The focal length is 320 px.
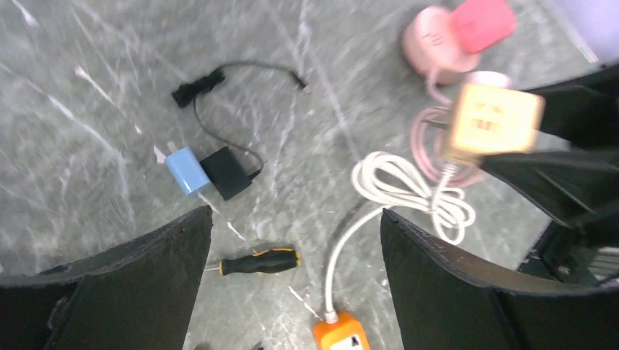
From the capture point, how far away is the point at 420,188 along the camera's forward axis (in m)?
0.35

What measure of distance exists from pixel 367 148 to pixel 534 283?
33.7 centimetres

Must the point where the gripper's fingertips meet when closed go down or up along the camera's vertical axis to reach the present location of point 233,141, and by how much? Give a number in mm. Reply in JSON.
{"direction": "up", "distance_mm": 58}

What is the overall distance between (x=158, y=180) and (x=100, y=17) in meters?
0.19

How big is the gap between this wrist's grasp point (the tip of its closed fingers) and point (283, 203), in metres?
0.22

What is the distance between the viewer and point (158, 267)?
3.81 inches

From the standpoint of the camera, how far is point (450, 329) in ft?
0.25

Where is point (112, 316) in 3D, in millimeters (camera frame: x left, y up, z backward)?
(47, -34, -75)

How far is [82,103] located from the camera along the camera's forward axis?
327mm

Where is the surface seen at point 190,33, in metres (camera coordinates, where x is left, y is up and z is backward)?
(0.137, 0.167, -0.363)

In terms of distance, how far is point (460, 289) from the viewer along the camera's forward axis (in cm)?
7.0

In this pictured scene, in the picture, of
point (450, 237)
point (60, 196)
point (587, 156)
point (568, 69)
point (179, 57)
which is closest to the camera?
point (587, 156)

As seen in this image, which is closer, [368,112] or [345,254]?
[345,254]

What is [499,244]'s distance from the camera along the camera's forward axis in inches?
16.91

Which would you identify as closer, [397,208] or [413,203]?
[413,203]

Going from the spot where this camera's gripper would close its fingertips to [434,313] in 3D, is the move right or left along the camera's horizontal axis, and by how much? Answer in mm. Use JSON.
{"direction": "right", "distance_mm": 40}

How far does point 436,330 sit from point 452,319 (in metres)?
0.01

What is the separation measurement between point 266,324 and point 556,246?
0.41m

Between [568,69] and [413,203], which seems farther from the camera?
[568,69]

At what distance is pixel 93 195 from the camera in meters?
0.32

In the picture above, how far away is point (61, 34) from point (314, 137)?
29.2 centimetres

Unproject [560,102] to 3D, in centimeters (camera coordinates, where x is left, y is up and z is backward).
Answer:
(-21.2, 6.3, -26.2)

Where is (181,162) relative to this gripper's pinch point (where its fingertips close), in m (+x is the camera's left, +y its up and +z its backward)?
(0.117, 0.032, -0.155)

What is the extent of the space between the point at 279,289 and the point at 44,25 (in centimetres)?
37.6

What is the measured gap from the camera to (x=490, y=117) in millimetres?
242

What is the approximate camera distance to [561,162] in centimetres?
21.3

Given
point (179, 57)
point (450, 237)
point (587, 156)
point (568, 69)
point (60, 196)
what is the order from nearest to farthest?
point (587, 156) → point (60, 196) → point (179, 57) → point (450, 237) → point (568, 69)
